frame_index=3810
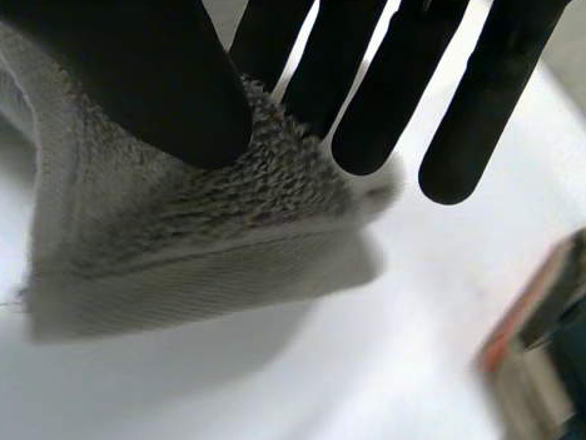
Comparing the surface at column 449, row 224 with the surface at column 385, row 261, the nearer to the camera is the surface at column 385, row 261.
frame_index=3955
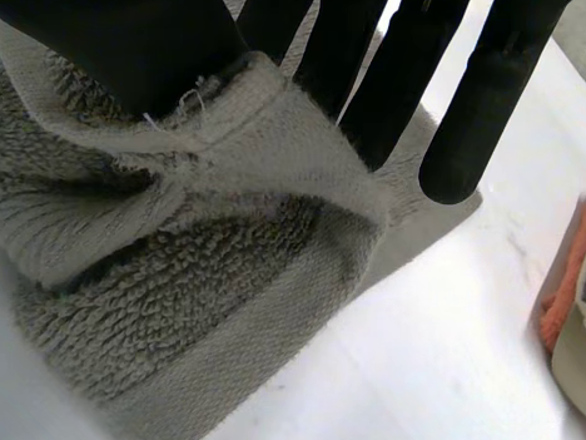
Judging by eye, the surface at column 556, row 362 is 10 in from the camera.
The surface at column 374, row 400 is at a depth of 8 in.
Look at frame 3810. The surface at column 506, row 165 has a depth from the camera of 18 in.
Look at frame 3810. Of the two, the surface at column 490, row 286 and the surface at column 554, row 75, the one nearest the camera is the surface at column 490, row 286.
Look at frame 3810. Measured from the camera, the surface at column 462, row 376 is 12 in away.
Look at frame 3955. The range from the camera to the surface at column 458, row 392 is 9 in.
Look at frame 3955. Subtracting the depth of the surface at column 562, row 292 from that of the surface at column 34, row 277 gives -5 in.
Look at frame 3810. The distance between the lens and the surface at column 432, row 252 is 14 in.
